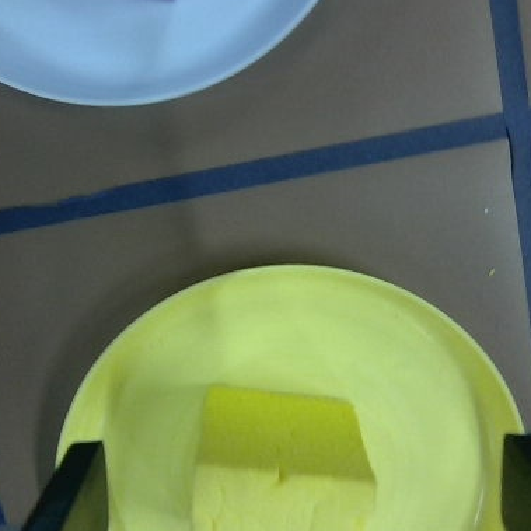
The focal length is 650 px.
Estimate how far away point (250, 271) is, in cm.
26.4
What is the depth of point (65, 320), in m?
0.278
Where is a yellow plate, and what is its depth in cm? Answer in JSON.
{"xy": [150, 359], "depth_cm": 27.4}
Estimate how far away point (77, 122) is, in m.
0.264
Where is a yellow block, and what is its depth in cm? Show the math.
Location: (283, 458)
Edges: (196, 469), (375, 484)
Apparent span = √((375 - 196)² + (484 - 469)²) = 180 px
Real span ≈ 6.3 cm
Distance from the camera = focal length × real span / apparent span = 650 × 6.3 / 180 = 22.8 cm
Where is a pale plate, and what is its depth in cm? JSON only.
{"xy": [220, 39], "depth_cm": 25.1}
